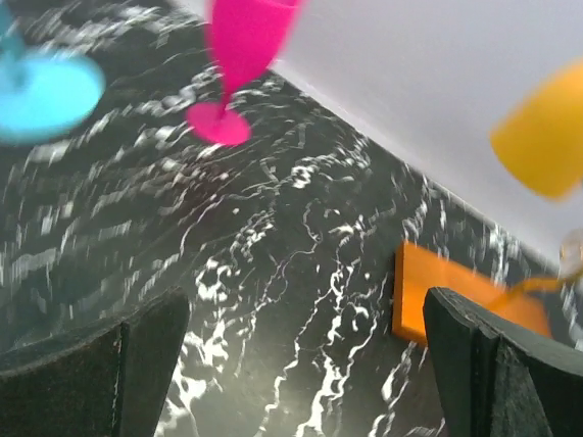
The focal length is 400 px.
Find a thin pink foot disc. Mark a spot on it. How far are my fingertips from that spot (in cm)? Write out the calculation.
Where the fingertips would meet: at (305, 294), depth ≈ 14.9 cm
Thin pink foot disc: at (230, 132), depth ≈ 47.9 cm
Ahead = object depth - fingertip depth = 47.9 - 14.9 = 33.0 cm
Right of the fingertips ≈ -10.8 cm
Down from the fingertips ≈ -15.6 cm
Total distance = sqrt(ahead^2 + right^2 + down^2) = sqrt(33.0^2 + (-10.8)^2 + (-15.6)^2) = 38.1 cm
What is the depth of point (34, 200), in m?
0.32
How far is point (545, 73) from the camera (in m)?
0.52
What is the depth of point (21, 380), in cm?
6.4
